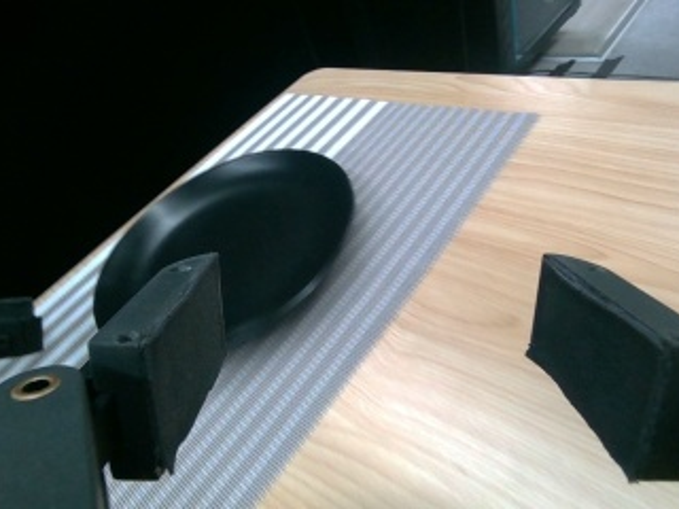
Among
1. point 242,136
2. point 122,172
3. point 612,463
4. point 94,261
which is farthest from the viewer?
point 122,172

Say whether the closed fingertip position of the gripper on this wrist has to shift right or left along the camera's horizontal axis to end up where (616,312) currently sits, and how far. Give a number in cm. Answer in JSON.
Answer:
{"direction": "right", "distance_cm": 3.5}

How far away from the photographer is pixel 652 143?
12.16 inches

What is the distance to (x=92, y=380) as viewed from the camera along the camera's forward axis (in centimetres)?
6.8

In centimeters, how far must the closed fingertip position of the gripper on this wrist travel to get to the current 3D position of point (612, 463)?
15.5

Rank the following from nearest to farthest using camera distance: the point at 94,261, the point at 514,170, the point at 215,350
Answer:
the point at 215,350
the point at 514,170
the point at 94,261

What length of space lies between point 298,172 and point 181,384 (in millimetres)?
327

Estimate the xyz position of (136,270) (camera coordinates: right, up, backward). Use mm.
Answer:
(-165, -13, -374)

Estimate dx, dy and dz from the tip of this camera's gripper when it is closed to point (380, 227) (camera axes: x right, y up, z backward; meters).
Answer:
(0.021, 0.026, -0.224)

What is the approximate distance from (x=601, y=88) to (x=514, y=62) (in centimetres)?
116.9

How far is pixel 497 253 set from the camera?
11.28 inches

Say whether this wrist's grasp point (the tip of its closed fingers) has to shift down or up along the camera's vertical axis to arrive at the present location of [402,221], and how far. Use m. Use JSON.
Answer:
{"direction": "up", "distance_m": 0.030}

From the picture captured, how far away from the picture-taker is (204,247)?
1.259 ft

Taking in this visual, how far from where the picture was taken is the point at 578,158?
0.32 metres

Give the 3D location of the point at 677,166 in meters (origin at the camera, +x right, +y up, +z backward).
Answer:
(0.213, 0.056, -0.288)

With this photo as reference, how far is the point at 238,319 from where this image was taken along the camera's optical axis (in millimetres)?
317

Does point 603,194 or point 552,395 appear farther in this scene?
point 603,194

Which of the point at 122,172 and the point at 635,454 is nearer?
the point at 635,454

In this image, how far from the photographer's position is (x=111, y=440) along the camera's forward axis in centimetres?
6.8

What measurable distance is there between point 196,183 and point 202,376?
0.36 metres

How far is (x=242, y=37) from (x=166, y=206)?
2.270ft

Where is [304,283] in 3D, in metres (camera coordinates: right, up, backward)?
(-0.024, -0.019, -0.314)

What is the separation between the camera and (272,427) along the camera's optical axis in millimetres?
254

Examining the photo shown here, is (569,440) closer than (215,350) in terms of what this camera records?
No

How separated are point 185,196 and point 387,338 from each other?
244 mm

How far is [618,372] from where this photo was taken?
0.241 feet

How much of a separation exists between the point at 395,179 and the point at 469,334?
158mm
